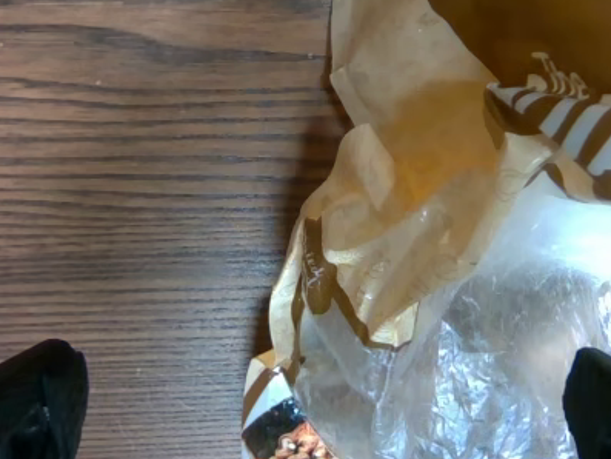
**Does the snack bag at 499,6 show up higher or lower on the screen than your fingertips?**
The snack bag at 499,6 is higher in the frame.

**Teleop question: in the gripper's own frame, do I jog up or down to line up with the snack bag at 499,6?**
To aim directly at the snack bag at 499,6, the end effector must shift, in its own frame, up.

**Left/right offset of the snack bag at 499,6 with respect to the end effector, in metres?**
0.030 m right to line up with the snack bag at 499,6.

